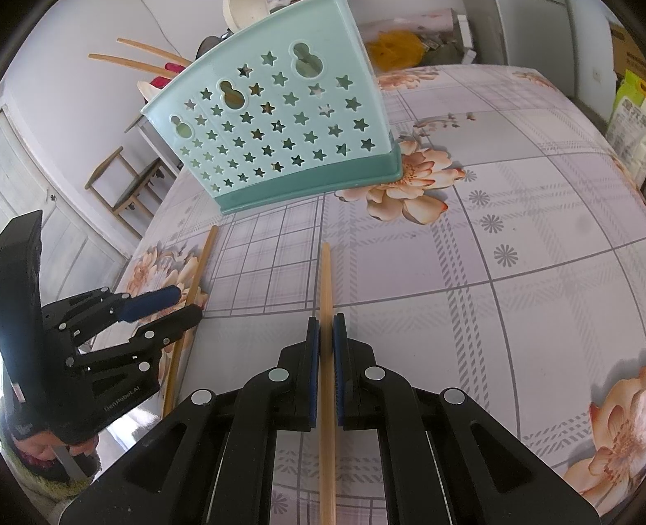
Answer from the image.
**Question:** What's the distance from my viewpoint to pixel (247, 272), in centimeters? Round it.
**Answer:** Around 18 cm.

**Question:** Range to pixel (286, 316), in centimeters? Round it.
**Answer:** Around 15 cm.

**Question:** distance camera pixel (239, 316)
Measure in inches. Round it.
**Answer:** Around 6 in.

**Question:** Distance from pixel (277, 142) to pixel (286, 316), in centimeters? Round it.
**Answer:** Around 12 cm.

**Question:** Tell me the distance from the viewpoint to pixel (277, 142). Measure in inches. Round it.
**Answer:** Around 7 in.

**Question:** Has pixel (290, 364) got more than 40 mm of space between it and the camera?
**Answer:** Yes.

